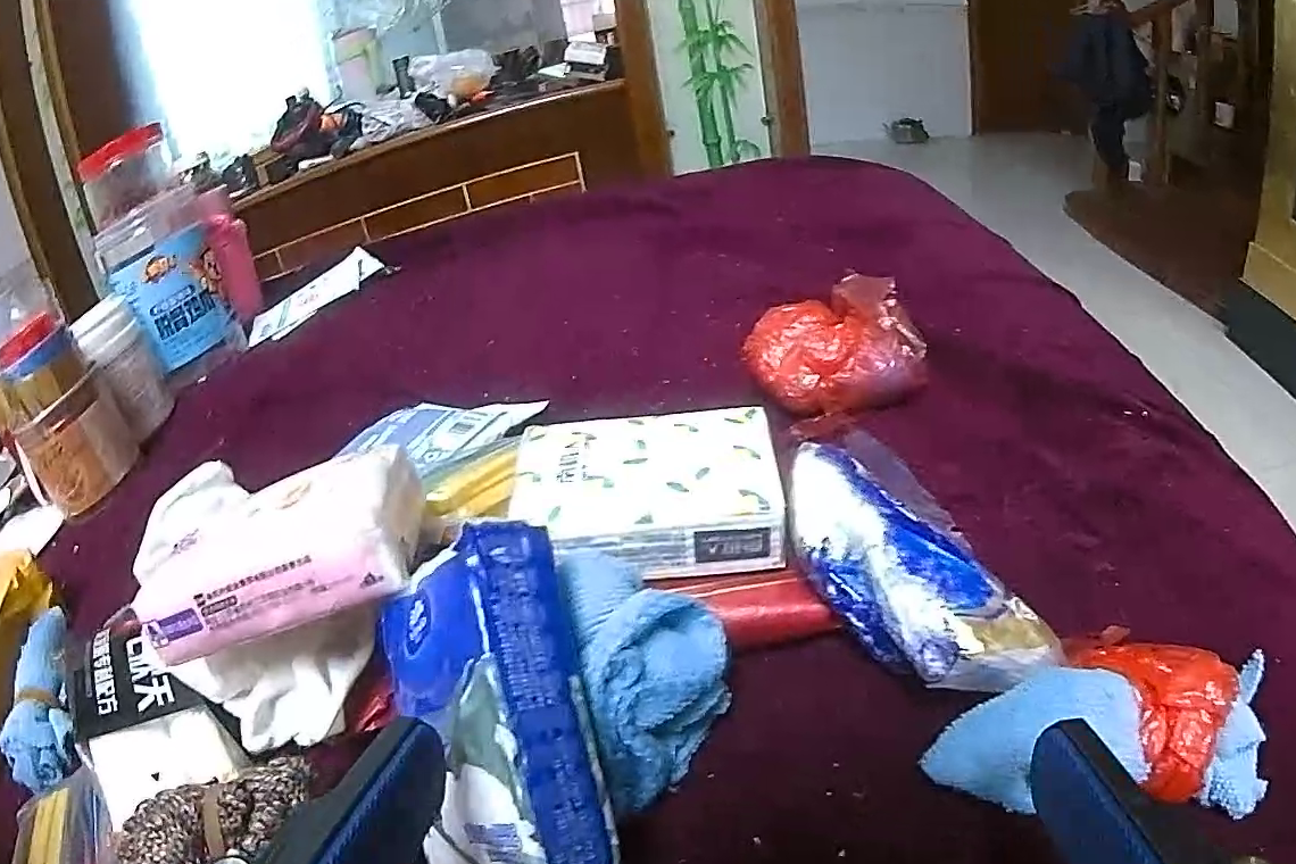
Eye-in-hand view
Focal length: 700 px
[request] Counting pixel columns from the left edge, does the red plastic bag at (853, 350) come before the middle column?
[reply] no
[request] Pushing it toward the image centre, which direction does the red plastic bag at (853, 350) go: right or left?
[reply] left
